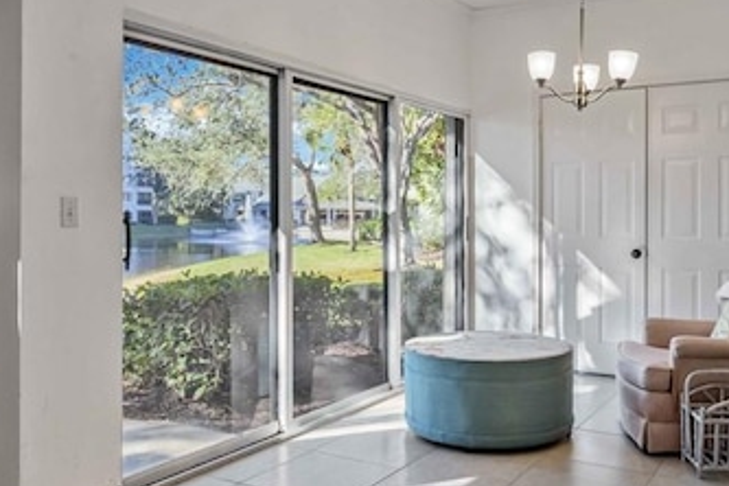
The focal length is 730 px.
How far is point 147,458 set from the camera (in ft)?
11.2

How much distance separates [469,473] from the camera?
11.4 ft

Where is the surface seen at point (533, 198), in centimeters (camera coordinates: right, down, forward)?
(134, -36, 579)

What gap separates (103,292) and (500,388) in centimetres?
198

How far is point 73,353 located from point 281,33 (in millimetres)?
1983

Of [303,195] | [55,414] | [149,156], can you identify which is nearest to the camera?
[55,414]

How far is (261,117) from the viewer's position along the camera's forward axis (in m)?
4.06

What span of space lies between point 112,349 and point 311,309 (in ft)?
5.05

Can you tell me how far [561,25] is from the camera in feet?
18.4

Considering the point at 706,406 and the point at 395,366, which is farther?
the point at 395,366

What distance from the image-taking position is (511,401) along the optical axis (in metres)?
3.75

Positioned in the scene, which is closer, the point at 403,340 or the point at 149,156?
the point at 149,156

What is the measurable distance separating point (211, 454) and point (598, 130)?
3.68 meters

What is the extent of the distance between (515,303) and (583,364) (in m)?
0.70

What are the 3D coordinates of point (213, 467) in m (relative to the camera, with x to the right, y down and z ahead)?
(-0.74, 1.10, 3.61)

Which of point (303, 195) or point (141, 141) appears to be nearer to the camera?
point (141, 141)

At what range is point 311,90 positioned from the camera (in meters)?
4.44

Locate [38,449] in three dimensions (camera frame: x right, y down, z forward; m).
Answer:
(-1.24, 0.79, 2.83)

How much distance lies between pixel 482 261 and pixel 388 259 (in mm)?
1150

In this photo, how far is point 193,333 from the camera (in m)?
3.65

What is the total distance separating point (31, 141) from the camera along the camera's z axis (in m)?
2.79

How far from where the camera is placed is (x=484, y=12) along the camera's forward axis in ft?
19.4

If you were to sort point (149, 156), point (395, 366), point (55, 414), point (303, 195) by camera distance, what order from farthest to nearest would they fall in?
point (395, 366)
point (303, 195)
point (149, 156)
point (55, 414)
